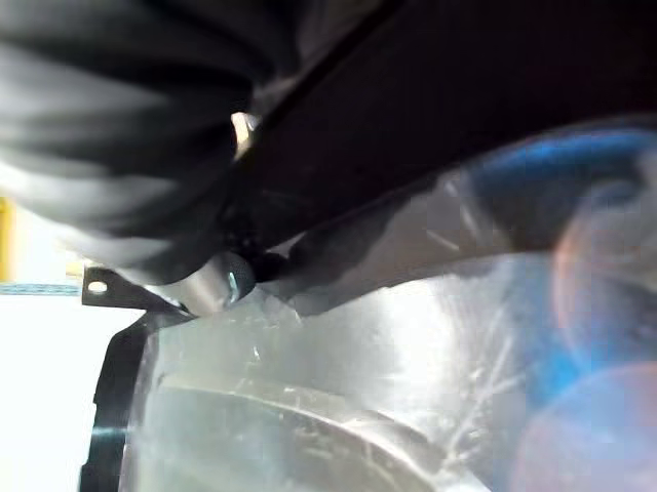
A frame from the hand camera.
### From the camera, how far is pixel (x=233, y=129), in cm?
7.9

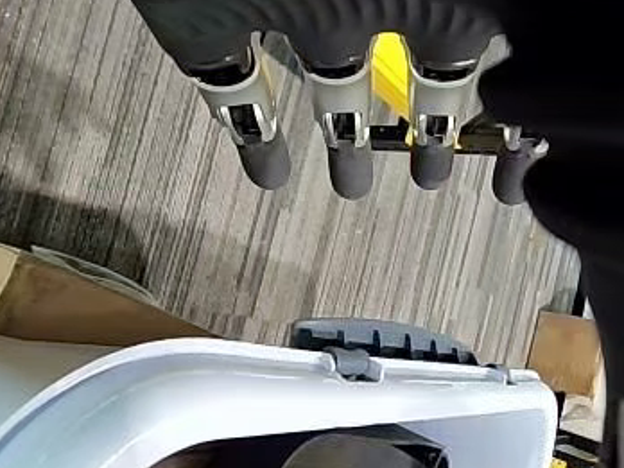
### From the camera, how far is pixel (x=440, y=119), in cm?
16.3

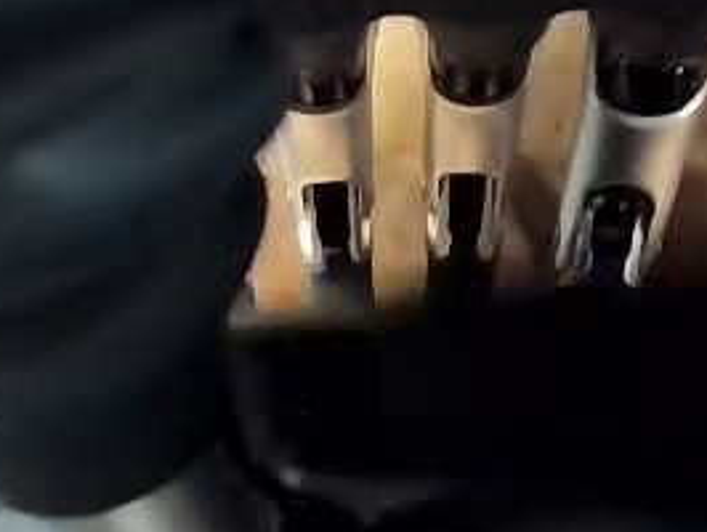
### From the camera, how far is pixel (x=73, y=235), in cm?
6.6

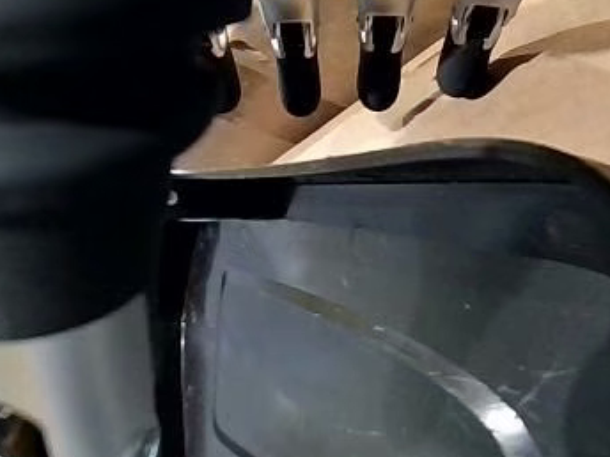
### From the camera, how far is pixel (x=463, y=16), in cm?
12.5

